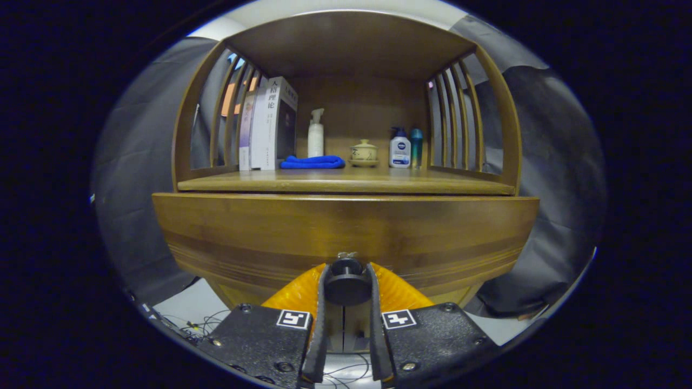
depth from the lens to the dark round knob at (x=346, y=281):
10.0cm
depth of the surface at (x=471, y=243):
14.6cm
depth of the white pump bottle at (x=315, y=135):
45.8cm
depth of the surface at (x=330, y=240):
13.7cm
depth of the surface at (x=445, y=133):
39.8cm
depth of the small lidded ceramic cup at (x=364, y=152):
44.2cm
